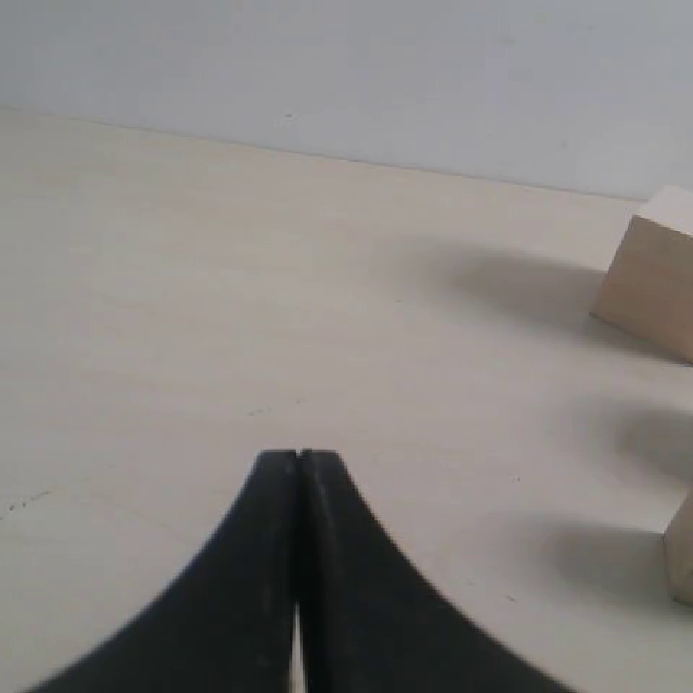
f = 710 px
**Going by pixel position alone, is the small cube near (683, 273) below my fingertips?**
No.

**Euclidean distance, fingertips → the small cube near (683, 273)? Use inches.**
16.0 inches.

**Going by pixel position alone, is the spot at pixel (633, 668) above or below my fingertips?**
Below.

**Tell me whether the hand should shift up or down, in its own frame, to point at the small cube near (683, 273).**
Down.

